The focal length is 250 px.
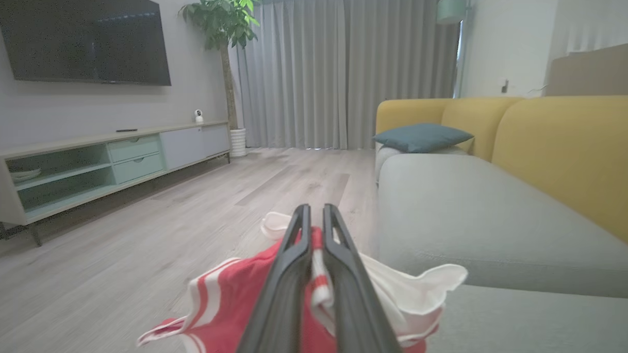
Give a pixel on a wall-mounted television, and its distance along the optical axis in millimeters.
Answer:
[83,37], 1724 millimeters

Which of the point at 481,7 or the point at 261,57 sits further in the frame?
the point at 261,57

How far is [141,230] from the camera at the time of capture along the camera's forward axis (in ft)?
4.734

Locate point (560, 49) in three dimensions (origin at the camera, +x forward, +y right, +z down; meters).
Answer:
(1.396, 1.414, -0.731)

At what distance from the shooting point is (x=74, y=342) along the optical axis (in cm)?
71.3

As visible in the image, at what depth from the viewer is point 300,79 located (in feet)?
12.258

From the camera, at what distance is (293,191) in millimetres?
2002

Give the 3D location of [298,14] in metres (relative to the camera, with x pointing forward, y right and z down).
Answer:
(3.513, -0.214, -2.208)

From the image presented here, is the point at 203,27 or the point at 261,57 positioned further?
the point at 261,57

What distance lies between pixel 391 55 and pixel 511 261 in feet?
11.325

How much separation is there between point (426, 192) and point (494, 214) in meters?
0.223

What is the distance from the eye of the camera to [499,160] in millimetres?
1343

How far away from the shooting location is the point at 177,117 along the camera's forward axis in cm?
270.0

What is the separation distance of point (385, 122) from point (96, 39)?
2.597m

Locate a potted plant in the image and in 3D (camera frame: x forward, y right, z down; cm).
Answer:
(219, 19), at (284.9, -104.5, -174.3)

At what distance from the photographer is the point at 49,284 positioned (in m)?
0.975

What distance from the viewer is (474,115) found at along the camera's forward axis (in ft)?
5.617

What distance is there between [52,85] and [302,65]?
2773mm

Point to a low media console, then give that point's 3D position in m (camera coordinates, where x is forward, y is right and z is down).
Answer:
(103, 158), at (1.662, -1.411, -0.122)
